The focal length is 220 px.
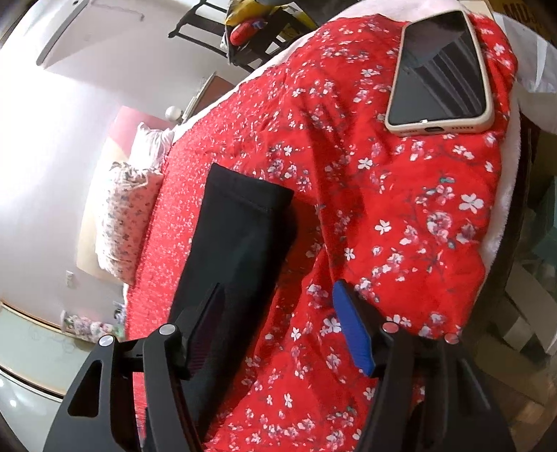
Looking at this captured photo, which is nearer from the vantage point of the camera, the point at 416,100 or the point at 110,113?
the point at 416,100

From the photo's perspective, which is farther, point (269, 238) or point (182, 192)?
point (182, 192)

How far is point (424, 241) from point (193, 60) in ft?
7.153

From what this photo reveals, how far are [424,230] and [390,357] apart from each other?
0.198ft

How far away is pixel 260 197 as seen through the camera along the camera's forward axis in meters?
0.160

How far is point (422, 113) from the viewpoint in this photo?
97 millimetres

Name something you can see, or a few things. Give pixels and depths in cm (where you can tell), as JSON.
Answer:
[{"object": "bedspread", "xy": [406, 228], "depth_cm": 9.7}, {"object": "cream case", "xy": [442, 66]}, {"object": "pants", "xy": [236, 243]}]

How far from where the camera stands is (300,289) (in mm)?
145

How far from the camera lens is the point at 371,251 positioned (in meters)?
0.111

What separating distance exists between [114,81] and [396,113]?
7.205 feet

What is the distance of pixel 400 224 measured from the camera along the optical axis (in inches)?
3.94

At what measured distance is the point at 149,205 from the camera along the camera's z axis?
105.3cm

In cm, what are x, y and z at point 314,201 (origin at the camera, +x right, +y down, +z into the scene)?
(2.4, -1.6, 14.8)

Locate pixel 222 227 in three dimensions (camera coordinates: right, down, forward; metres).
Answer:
(-0.050, 0.002, 0.196)

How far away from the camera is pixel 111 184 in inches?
38.15

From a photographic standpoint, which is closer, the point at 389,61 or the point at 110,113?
the point at 389,61

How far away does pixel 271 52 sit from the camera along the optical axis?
1.398 metres

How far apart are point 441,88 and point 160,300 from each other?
1.998 ft
